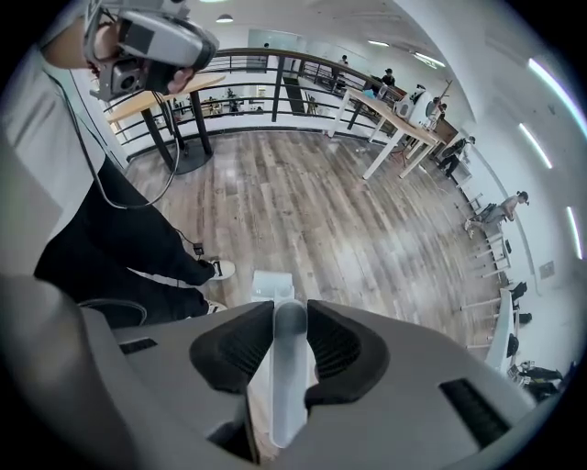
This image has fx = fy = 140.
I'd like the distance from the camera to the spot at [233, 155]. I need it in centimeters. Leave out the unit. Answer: 125.6
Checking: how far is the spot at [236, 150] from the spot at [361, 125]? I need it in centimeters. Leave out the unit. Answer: 223.0
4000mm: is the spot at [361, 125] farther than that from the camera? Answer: no
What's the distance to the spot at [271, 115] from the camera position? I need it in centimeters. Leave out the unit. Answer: 164.3
